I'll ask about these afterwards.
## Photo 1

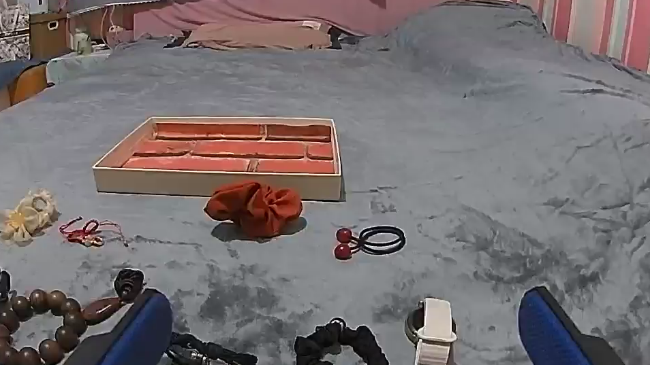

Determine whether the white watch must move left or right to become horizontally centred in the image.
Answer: left
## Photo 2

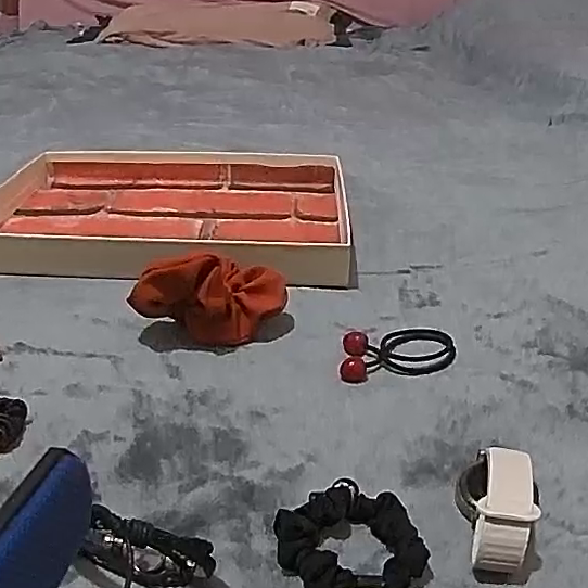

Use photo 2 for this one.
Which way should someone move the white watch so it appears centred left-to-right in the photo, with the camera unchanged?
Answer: left
